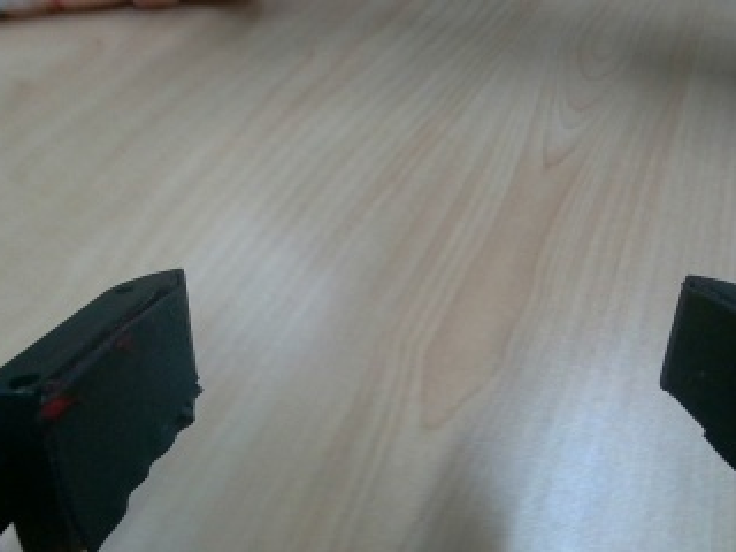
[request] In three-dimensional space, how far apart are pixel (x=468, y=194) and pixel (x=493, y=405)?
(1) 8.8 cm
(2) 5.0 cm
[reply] (1)
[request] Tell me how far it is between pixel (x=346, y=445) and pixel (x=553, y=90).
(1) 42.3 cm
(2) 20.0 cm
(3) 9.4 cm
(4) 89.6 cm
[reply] (2)
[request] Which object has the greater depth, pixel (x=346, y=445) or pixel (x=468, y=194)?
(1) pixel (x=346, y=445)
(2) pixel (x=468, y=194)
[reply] (2)
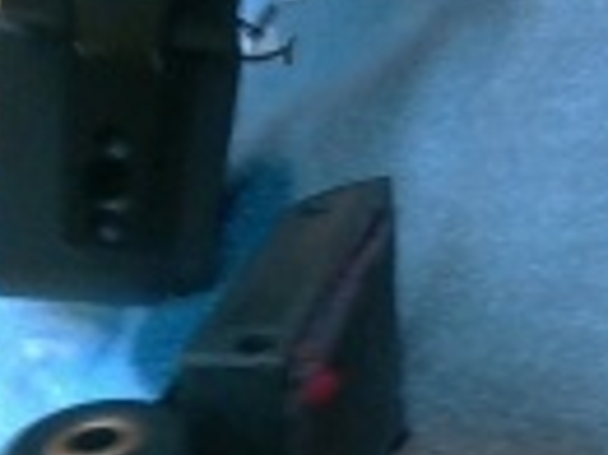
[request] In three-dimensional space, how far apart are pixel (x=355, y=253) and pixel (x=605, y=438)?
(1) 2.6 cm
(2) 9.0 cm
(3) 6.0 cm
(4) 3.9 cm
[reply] (1)
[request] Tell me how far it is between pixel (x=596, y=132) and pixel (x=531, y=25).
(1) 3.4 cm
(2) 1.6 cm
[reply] (2)
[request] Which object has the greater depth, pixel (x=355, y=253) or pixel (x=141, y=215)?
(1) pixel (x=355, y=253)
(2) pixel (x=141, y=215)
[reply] (2)
